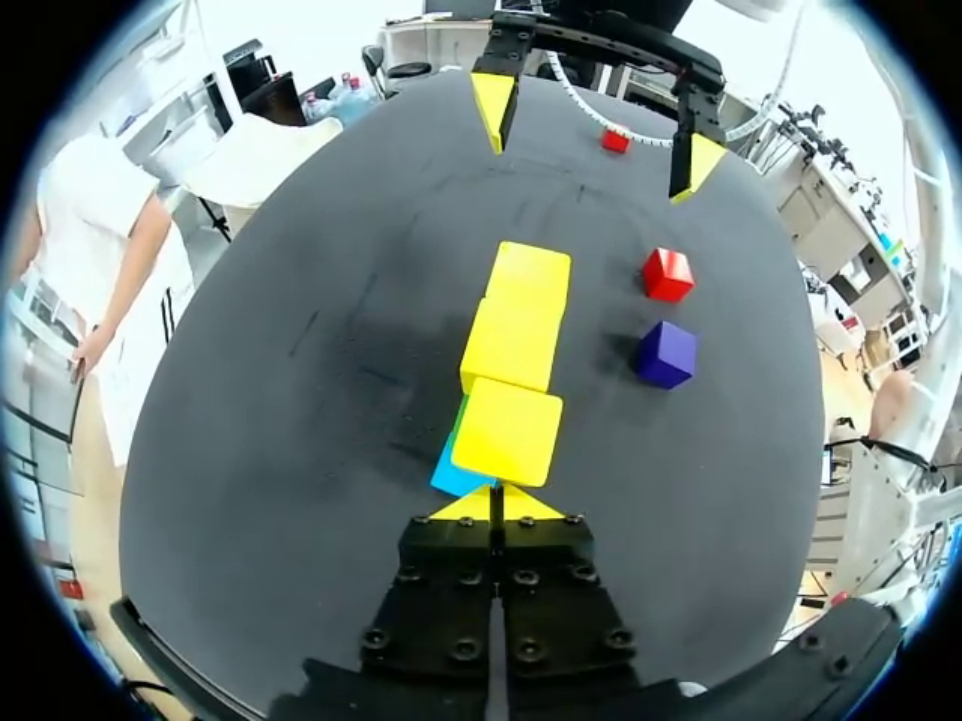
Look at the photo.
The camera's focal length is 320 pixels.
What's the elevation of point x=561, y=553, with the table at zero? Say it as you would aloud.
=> eleven centimetres
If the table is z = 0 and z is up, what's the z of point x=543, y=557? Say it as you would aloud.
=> eleven centimetres
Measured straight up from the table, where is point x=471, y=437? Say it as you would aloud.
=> nine centimetres
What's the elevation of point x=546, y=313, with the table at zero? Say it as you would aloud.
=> nine centimetres
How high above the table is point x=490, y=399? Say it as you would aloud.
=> nine centimetres
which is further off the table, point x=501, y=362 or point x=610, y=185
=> point x=501, y=362
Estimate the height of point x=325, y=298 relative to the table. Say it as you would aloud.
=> zero centimetres
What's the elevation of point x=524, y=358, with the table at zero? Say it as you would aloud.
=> nine centimetres
